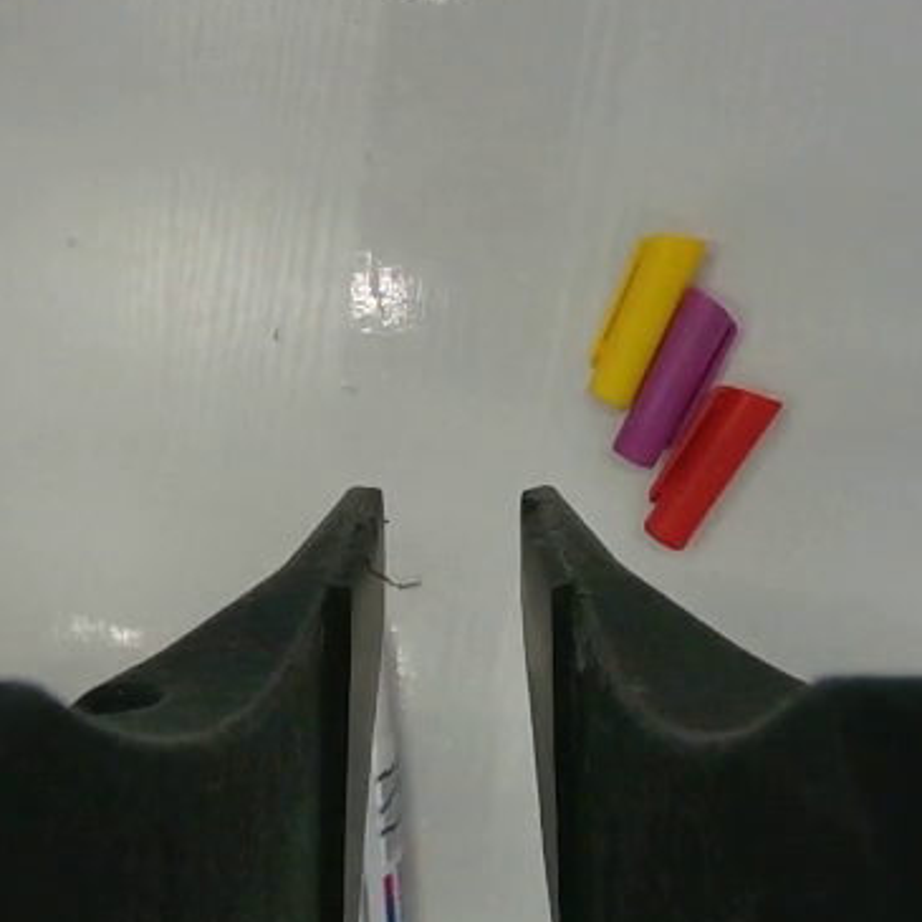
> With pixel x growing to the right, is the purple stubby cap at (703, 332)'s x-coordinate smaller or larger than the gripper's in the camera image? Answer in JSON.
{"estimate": "larger"}
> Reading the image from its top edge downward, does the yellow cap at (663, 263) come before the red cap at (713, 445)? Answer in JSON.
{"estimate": "yes"}
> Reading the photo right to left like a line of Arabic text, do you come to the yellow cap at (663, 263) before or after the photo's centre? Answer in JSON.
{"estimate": "before"}
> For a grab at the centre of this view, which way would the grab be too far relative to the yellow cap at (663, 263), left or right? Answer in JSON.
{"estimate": "left"}
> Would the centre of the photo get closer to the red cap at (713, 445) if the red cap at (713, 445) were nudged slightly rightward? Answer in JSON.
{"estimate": "no"}
